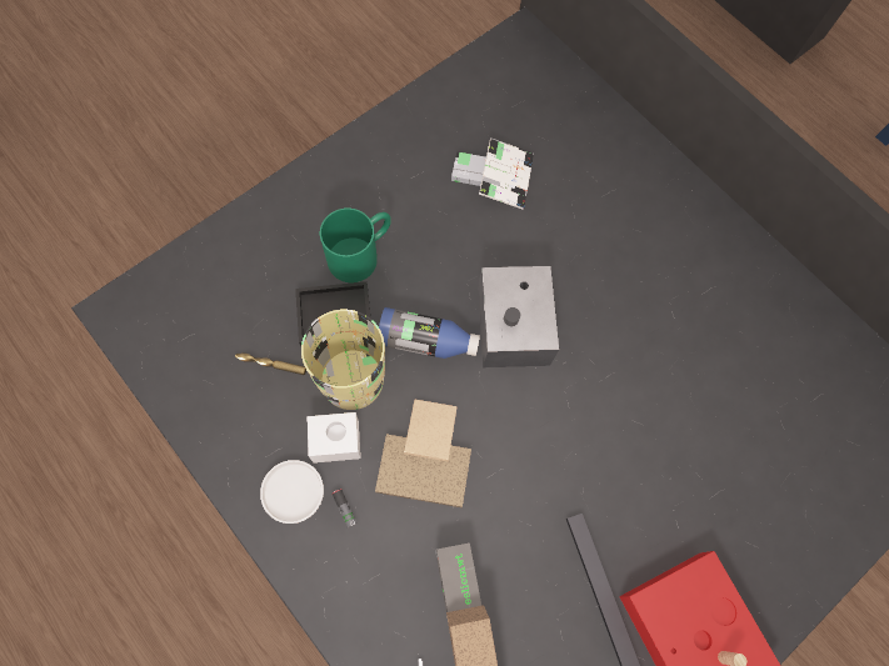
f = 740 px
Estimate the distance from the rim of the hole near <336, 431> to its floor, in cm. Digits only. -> 2.0
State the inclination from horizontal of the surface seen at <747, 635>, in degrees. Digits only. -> 0
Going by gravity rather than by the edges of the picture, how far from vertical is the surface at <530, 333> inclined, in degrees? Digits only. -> 90
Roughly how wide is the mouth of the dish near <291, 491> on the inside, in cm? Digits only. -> 7.9
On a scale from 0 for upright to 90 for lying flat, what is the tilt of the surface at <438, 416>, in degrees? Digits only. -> 76
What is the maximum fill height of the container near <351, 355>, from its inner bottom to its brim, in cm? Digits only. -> 14.0
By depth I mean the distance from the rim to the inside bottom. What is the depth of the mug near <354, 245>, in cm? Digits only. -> 8.9
